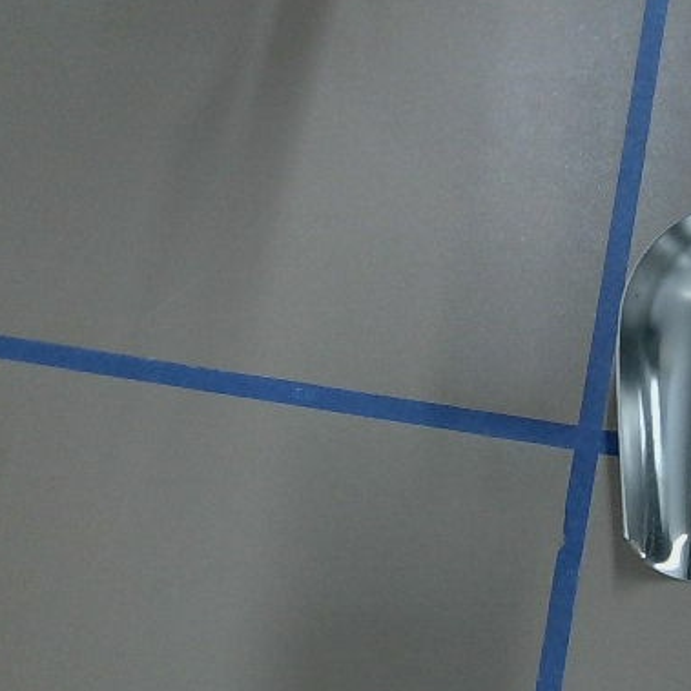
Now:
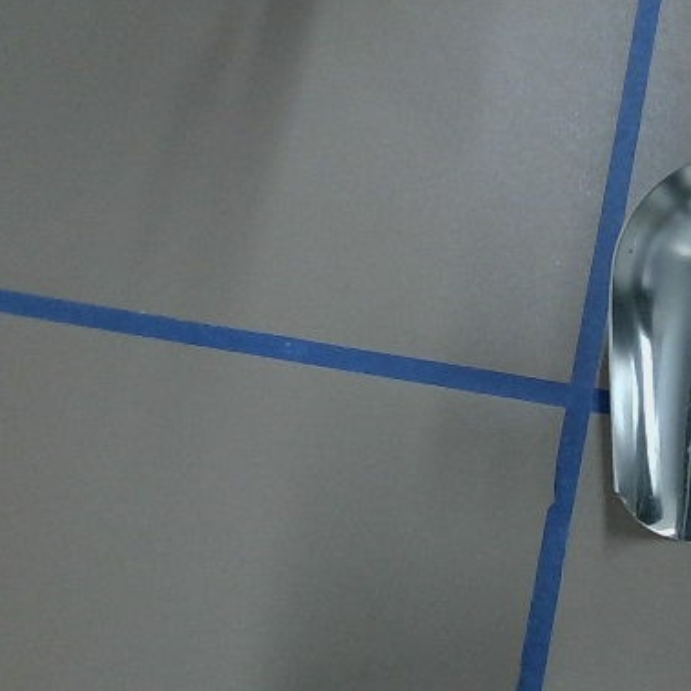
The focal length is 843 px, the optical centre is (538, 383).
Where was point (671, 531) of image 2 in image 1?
[681, 572]
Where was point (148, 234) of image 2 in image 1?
[156, 279]
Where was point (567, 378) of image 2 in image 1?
[575, 420]
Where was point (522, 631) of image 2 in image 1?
[534, 672]
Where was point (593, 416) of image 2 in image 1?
[601, 458]
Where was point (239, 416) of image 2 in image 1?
[251, 461]
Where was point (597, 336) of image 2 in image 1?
[603, 378]
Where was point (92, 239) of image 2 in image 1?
[99, 285]
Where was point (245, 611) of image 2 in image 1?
[260, 656]
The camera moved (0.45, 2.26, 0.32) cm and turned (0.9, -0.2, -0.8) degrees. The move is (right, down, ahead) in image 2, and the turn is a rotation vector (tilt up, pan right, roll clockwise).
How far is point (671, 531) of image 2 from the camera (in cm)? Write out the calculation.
Same point in image 1: (681, 572)
Lens distortion: small
Without the rotation = (681, 572) rotated by (-0.9, 0.2, 0.8) degrees = (682, 588)
Shift in y = 588 - 531 = 57 px
Pixels from centre = 588 - 383 = 205 px
Depth = (focal length * move down - pixels from centre * move ahead) / shift = (843 * 2.26 - 205 * 0.32) / 57 = (1905.18 - 65.6) / 57 = 1839.58 / 57 = 32.3 cm
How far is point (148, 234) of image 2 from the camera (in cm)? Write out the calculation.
Same point in image 1: (156, 279)
Lens distortion: small
Without the rotation = (156, 279) rotated by (-0.9, 0.2, 0.8) degrees = (162, 287)
Shift in y = 287 - 234 = 53 px
Pixels from centre = 287 - 383 = -96 px
Depth = (focal length * move down - pixels from centre * move ahead) / shift = (843 * 2.26 - (-96) * 0.32) / 53 = (1905.18 - (-30.72)) / 53 = 1935.9 / 53 = 36.5 cm
